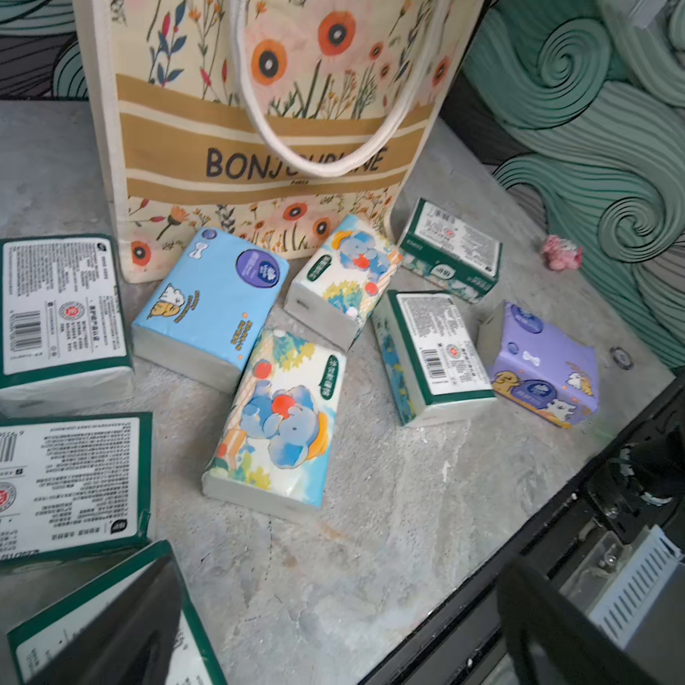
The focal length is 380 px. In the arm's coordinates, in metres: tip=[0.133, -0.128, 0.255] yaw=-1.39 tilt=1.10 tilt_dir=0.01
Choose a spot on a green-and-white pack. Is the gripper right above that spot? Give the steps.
Green-and-white pack: pixel (4, 491)
Spot straight below the gripper: (232, 612)
Error right in the picture ≈ -0.153 m
Error up in the picture ≈ 0.055 m
Picture right, in the arm's axes = (cos(yaw), sin(yaw)) = (cos(-1.39), sin(-1.39)) = (0.180, -0.984)
Picture up, in the arm's axes = (-sin(yaw), cos(yaw)) = (0.984, 0.180)
Move = error right · picture right + error up · picture up = -0.153 · (0.180, -0.984) + 0.055 · (0.984, 0.180) = (0.027, 0.160) m
New position = tip + move = (0.133, -0.128) + (0.027, 0.160) = (0.160, 0.032) m
Length of the move = √(0.027² + 0.160²) = 0.162 m
Lined up (within 0.02 m)? 0.162 ≥ 0.02, so no
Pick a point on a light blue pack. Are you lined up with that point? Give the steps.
Light blue pack: pixel (198, 324)
Spot straight below the gripper: (232, 612)
Error right in the picture ≈ -0.065 m
Error up in the picture ≈ 0.198 m
Picture right, in the arm's axes = (cos(yaw), sin(yaw)) = (cos(-1.39), sin(-1.39)) = (0.180, -0.984)
Picture up, in the arm's axes = (-sin(yaw), cos(yaw)) = (0.984, 0.180)
Move = error right · picture right + error up · picture up = -0.065 · (0.180, -0.984) + 0.198 · (0.984, 0.180) = (0.183, 0.100) m
New position = tip + move = (0.133, -0.128) + (0.183, 0.100) = (0.316, -0.028) m
Length of the move = √(0.183² + 0.100²) = 0.209 m
Lined up (within 0.02 m)? 0.209 ≥ 0.02, so no
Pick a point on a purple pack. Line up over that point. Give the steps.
Purple pack: pixel (541, 367)
Spot straight below the gripper: (232, 612)
Error right in the picture ≈ 0.315 m
Error up in the picture ≈ 0.226 m
Picture right, in the arm's axes = (cos(yaw), sin(yaw)) = (cos(-1.39), sin(-1.39)) = (0.180, -0.984)
Picture up, in the arm's axes = (-sin(yaw), cos(yaw)) = (0.984, 0.180)
Move = error right · picture right + error up · picture up = 0.315 · (0.180, -0.984) + 0.226 · (0.984, 0.180) = (0.279, -0.269) m
New position = tip + move = (0.133, -0.128) + (0.279, -0.269) = (0.412, -0.397) m
Length of the move = √(0.279² + (-0.269)²) = 0.388 m
Lined up before the move (within 0.02 m)? 0.388 ≥ 0.02, so no
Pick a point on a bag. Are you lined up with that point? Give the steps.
Bag: pixel (191, 167)
Spot straight below the gripper: (232, 612)
Error right in the picture ≈ -0.095 m
Error up in the picture ≈ 0.309 m
Picture right, in the arm's axes = (cos(yaw), sin(yaw)) = (cos(-1.39), sin(-1.39)) = (0.180, -0.984)
Picture up, in the arm's axes = (-sin(yaw), cos(yaw)) = (0.984, 0.180)
Move = error right · picture right + error up · picture up = -0.095 · (0.180, -0.984) + 0.309 · (0.984, 0.180) = (0.287, 0.149) m
New position = tip + move = (0.133, -0.128) + (0.287, 0.149) = (0.420, 0.021) m
Length of the move = √(0.287² + 0.149²) = 0.323 m
Lined up (within 0.02 m)? 0.323 ≥ 0.02, so no
